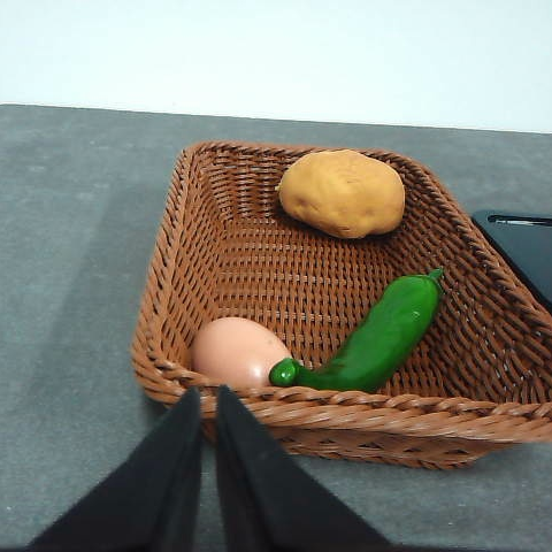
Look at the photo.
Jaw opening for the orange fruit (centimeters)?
about 6.4cm
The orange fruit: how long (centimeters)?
about 9.2cm
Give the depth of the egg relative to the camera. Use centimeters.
about 24.1cm
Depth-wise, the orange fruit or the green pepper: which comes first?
the green pepper
